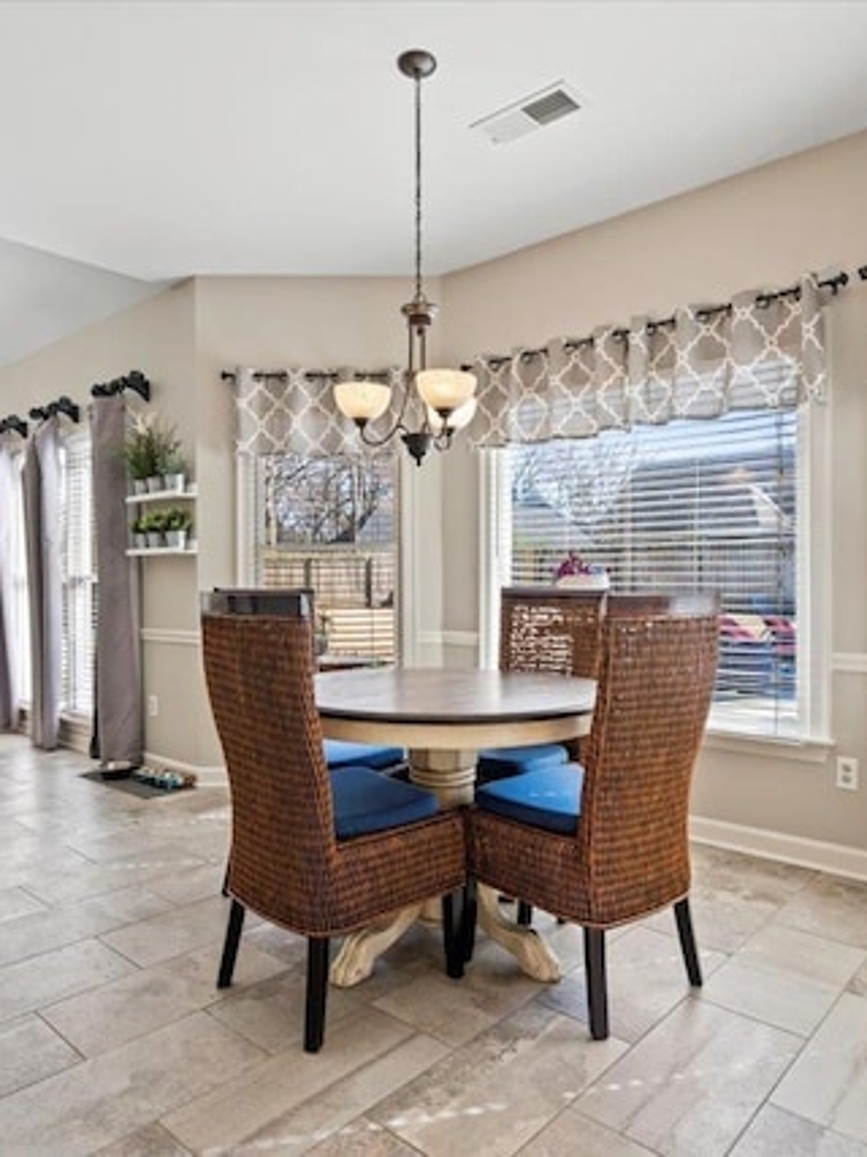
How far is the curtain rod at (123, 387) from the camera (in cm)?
472.7
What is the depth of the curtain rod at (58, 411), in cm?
529.7
